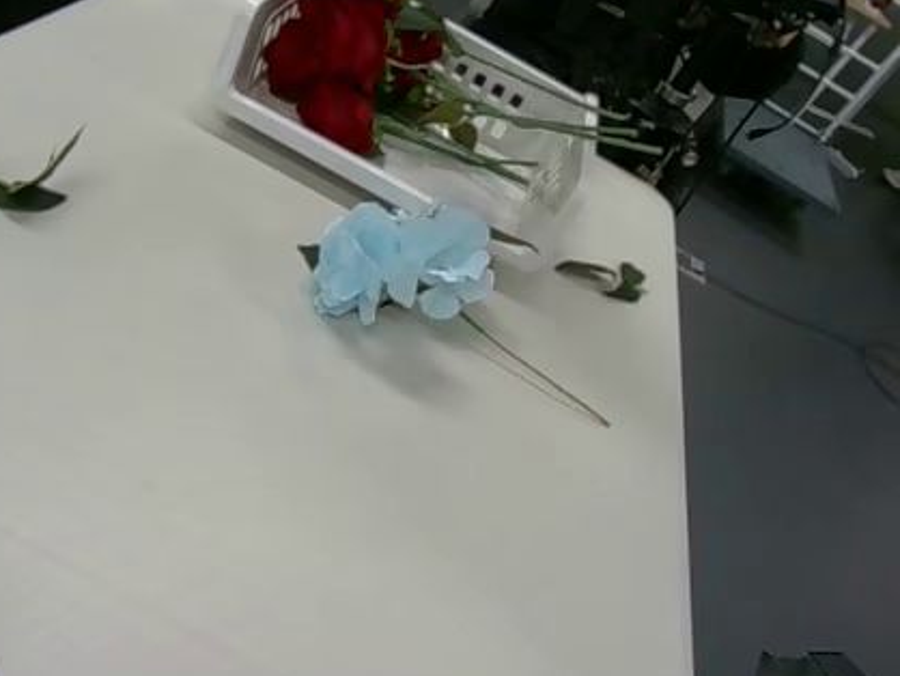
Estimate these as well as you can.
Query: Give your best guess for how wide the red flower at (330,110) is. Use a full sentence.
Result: The width of the red flower at (330,110) is 2.9 inches.
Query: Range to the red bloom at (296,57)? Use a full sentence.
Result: Looking through the camera, the red bloom at (296,57) is about 33.2 inches away.
